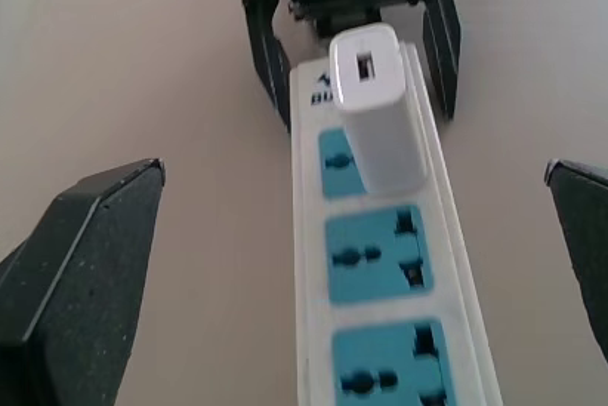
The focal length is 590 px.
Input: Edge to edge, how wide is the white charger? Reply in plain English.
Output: My estimate is 2.1 centimetres.
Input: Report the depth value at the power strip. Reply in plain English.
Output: The camera is 16.3 centimetres from the power strip.
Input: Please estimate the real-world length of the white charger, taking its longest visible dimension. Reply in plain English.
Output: I'd guess 5.9 centimetres.
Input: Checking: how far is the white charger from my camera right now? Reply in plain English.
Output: I'd say 19.1 centimetres.
